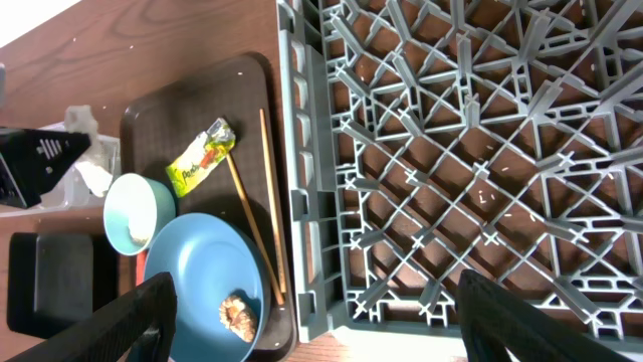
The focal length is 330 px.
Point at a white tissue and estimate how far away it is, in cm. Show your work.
Pixel: (92, 164)
Endpoints: (78, 106), (100, 196)
Size in pixels = √((100 − 78)² + (196 − 106)²) = 93 px
Physical size ≈ 10.7 cm
Distance from the camera = focal length × physical size ÷ size in pixels = 330 × 10.7 ÷ 93 = 38.0 cm
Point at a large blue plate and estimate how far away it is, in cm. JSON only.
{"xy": [211, 259], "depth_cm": 46.0}
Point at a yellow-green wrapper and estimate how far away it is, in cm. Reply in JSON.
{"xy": [211, 146], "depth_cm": 46.1}
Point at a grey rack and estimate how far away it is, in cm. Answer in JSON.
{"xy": [483, 59], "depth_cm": 32.4}
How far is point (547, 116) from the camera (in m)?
0.30
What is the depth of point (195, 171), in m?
0.48
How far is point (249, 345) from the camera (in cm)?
40.5
